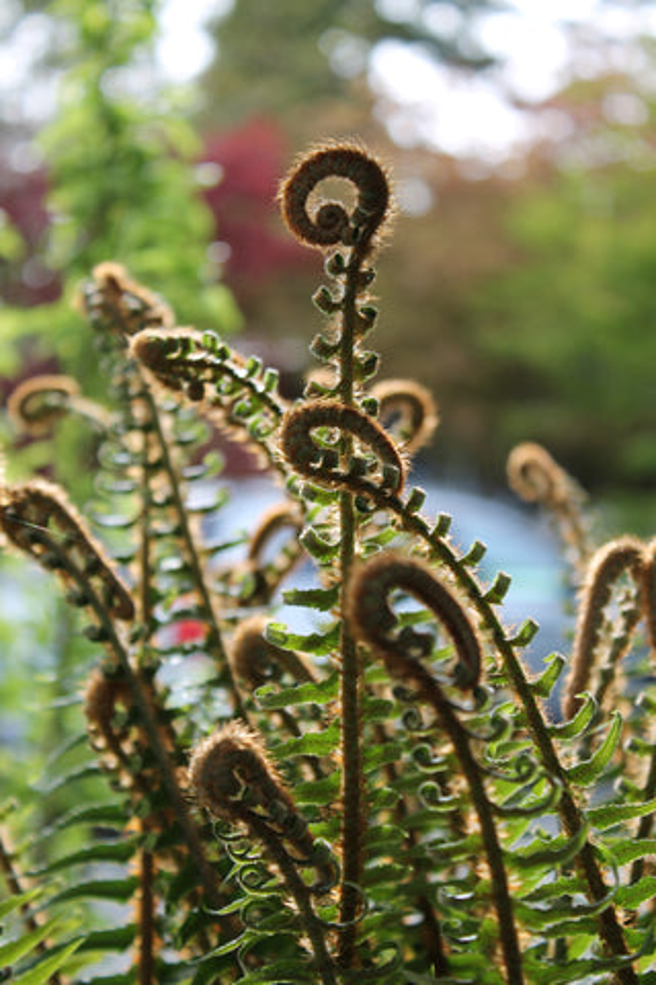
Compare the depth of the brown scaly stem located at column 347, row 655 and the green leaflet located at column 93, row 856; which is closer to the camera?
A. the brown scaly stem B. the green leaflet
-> A
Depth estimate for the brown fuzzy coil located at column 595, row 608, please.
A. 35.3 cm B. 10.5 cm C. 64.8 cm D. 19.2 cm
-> C
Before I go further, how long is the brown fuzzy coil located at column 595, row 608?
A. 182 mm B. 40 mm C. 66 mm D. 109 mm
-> C
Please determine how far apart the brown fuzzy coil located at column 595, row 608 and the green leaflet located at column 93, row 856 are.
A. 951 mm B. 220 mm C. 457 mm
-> B
